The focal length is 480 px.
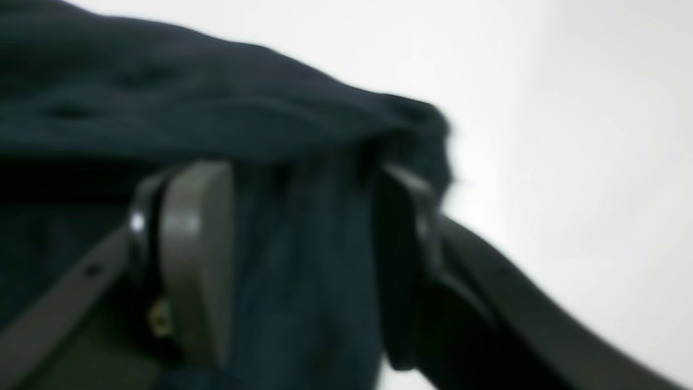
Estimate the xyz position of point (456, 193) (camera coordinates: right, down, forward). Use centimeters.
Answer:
(3.9, 0.0, 18.2)

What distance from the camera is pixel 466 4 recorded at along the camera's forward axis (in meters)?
0.185

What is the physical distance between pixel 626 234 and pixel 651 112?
5.1 centimetres

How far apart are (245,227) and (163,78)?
1.98 inches

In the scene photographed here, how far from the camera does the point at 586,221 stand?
0.203 metres

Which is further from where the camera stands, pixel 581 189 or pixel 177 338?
pixel 581 189

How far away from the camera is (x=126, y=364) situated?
78 millimetres

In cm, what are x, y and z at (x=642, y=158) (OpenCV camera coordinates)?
(12.1, -1.4, 21.3)

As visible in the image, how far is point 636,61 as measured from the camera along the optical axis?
21.2 centimetres

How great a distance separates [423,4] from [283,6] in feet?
0.165

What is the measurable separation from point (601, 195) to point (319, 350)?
0.430 ft

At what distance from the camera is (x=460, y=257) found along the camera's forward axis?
0.085 meters

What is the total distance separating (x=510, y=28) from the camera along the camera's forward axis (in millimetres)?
191

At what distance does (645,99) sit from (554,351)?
0.617 feet

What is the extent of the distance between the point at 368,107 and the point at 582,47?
0.108 m

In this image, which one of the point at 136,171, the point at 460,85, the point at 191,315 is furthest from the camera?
the point at 460,85

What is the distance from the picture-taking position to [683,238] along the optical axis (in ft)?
0.725

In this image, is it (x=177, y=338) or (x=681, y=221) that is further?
(x=681, y=221)

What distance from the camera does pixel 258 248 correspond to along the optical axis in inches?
6.04

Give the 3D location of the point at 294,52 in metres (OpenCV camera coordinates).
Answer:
(-0.018, -0.046, 0.162)

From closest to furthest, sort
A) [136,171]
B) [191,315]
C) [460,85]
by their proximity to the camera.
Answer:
[191,315]
[136,171]
[460,85]

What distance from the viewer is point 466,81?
7.26 inches

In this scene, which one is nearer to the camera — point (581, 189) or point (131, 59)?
point (131, 59)
